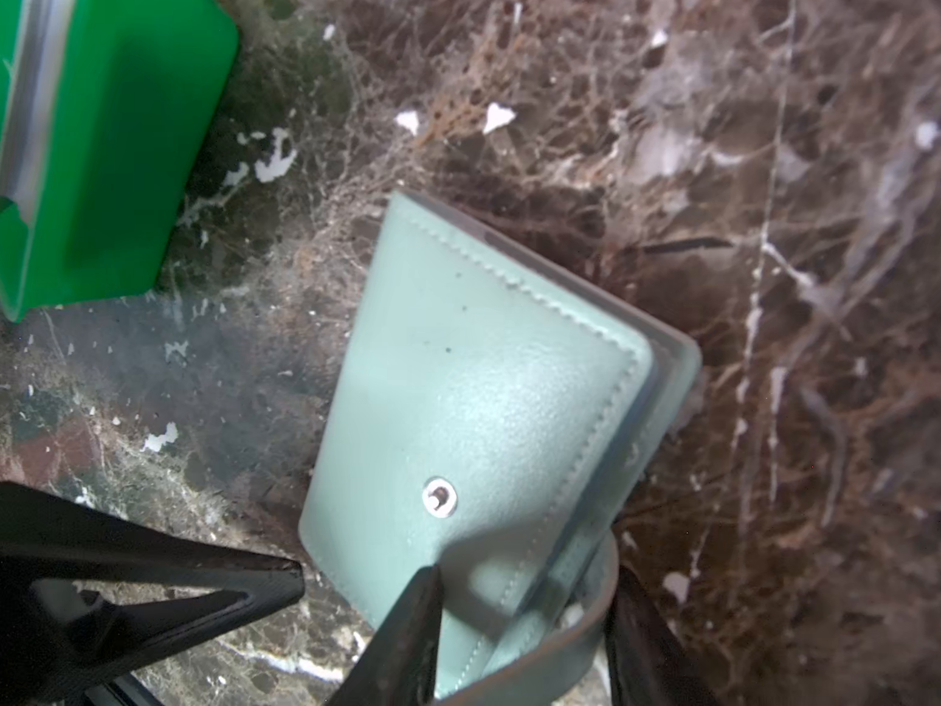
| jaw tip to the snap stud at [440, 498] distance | 1 inch |
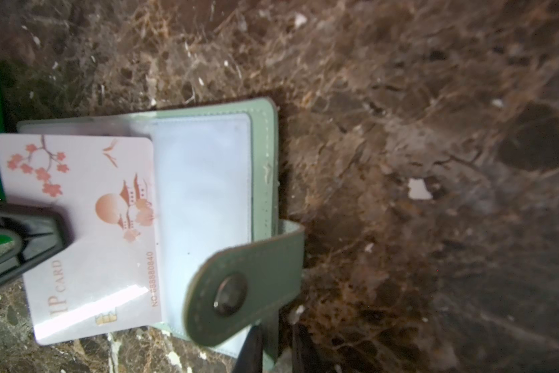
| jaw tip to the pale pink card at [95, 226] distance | 4 inches |
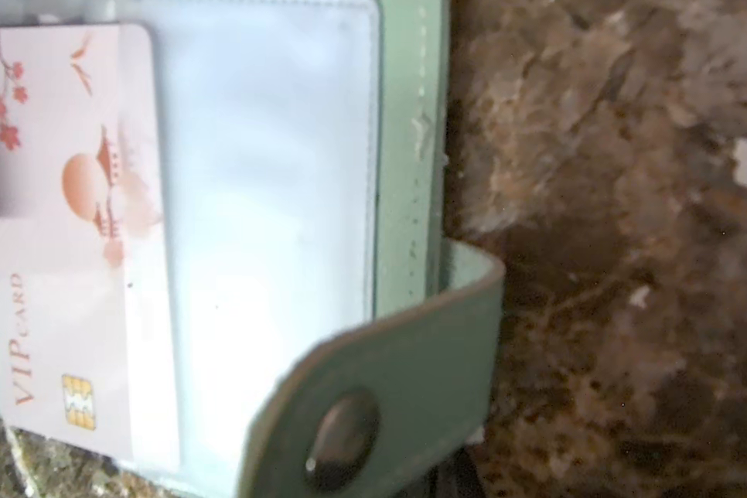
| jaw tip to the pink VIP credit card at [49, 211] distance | 3 inches |
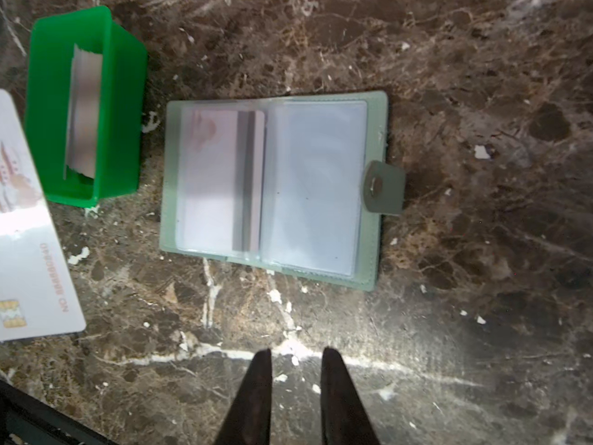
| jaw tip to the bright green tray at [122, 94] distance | 9 inches |
